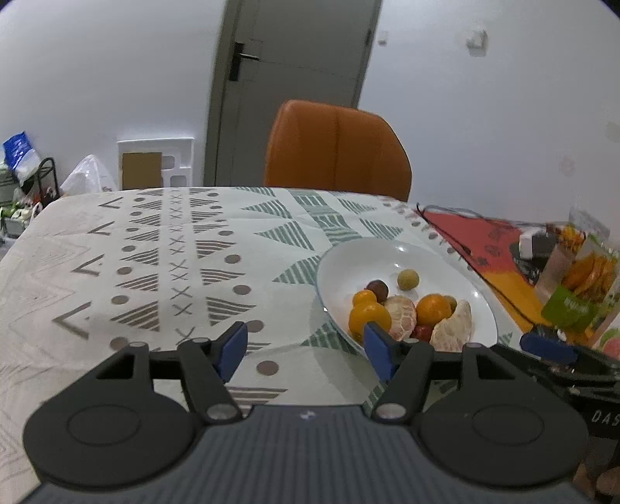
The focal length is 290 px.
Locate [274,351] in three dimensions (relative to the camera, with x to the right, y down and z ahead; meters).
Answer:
(-0.028, 0.079, 0.236)

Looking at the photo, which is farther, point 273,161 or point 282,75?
point 282,75

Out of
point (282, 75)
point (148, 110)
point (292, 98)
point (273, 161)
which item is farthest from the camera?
point (292, 98)

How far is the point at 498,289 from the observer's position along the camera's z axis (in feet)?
1.32

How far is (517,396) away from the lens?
54 millimetres

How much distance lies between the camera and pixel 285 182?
0.69 meters

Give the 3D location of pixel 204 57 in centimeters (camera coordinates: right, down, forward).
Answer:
(-55.1, -107.6, 118.9)

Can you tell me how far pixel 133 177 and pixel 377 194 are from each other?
4.407 feet

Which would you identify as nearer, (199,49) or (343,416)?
(343,416)

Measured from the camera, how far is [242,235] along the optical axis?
0.35 metres

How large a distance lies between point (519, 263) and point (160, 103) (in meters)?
1.71

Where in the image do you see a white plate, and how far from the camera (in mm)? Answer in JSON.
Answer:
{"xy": [426, 255], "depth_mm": 349}

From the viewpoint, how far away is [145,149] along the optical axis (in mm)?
1348

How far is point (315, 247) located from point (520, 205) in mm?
790

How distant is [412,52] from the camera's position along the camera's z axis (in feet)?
3.57

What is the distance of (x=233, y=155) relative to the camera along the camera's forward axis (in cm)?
157.7

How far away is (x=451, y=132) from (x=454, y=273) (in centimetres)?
93.3

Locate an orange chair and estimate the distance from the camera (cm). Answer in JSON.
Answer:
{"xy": [337, 149], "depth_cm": 80.0}

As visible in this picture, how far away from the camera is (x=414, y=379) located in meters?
0.07
